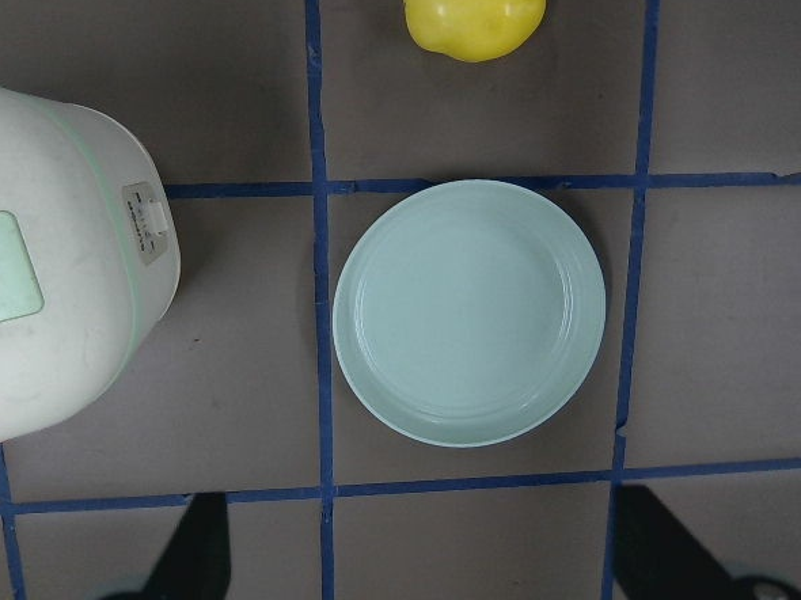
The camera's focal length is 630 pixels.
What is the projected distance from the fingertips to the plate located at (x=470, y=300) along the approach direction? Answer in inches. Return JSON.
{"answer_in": 12.3}
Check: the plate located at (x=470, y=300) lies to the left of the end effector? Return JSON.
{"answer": false}
